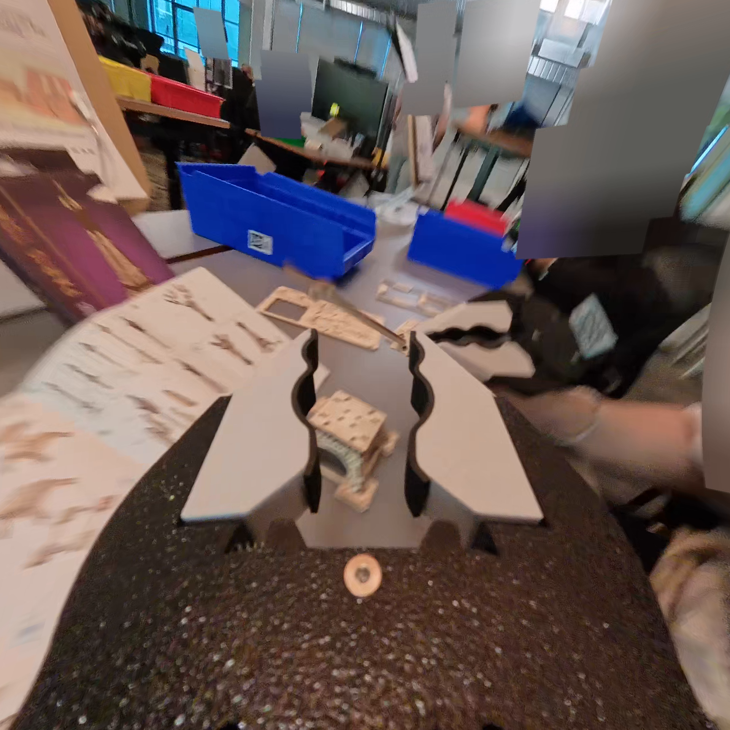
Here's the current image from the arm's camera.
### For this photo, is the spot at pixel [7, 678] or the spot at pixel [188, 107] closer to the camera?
spot at pixel [7, 678]

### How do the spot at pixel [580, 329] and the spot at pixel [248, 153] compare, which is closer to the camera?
spot at pixel [580, 329]

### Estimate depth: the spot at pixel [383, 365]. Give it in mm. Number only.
381

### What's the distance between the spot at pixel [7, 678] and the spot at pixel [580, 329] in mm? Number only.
386

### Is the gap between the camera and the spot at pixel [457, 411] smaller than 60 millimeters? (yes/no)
No.

